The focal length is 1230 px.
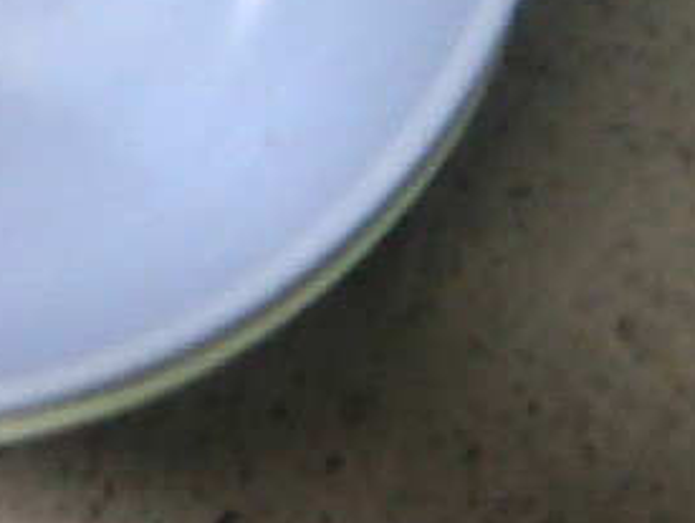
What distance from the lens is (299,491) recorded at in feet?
0.53

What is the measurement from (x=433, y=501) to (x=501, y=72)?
0.06 meters

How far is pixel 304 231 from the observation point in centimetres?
11.1

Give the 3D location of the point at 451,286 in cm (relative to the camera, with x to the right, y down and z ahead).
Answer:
(1.4, 0.4, 17.2)

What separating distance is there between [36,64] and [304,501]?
0.237ft

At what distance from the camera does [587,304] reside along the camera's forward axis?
0.17 m

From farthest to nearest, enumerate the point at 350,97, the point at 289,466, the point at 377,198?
1. the point at 289,466
2. the point at 350,97
3. the point at 377,198

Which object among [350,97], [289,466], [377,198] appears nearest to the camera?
[377,198]

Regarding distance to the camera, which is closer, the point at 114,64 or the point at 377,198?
the point at 377,198

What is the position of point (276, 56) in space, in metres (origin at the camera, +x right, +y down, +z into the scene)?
(-0.009, -0.027, 0.165)

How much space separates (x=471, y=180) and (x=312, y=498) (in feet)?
0.16

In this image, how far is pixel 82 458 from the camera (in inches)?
6.34

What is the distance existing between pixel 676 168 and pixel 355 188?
0.267 feet

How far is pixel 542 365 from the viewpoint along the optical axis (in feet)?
0.56

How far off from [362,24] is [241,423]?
0.177 ft

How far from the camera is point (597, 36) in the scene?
0.606 feet

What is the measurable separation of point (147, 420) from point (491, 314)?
4.9 cm

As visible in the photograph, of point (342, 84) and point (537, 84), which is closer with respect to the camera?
point (342, 84)

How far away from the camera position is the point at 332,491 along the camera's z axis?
0.532 ft

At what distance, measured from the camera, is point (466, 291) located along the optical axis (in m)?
0.17

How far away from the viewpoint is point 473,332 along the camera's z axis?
0.17 metres

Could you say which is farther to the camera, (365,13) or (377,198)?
(365,13)

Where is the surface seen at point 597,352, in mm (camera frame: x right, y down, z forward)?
(33, 12, 170)
